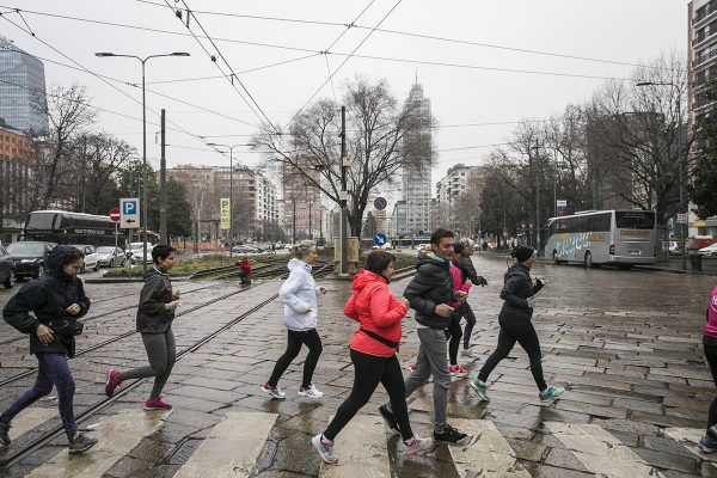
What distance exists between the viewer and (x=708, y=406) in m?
5.28

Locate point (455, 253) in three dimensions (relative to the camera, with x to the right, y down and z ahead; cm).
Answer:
(119, 18, 668)

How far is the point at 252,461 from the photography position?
12.3ft

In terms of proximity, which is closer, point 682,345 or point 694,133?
point 682,345

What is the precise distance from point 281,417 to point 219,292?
41.3ft

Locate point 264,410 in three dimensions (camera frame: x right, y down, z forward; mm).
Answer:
(-844, 1544, 4930)

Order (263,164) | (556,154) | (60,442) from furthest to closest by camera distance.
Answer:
1. (556,154)
2. (263,164)
3. (60,442)

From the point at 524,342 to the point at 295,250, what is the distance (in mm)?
2333

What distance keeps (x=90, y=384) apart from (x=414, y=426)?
3550mm

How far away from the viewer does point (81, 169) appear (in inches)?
1866

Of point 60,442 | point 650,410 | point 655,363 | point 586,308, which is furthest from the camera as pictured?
point 586,308

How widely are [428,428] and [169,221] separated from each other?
71.1 m

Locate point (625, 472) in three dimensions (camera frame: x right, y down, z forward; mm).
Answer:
(1781, 1558, 3652)

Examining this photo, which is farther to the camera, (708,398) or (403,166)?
(403,166)

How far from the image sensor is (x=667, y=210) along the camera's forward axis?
38.5 meters

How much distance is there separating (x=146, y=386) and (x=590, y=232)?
29175 millimetres

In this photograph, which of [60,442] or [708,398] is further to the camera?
[708,398]

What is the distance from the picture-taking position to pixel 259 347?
792 centimetres

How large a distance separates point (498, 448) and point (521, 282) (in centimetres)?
165

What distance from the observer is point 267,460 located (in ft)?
12.5

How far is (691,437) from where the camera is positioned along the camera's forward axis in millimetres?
4355

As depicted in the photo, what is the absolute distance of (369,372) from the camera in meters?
3.78

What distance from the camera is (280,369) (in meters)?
5.27
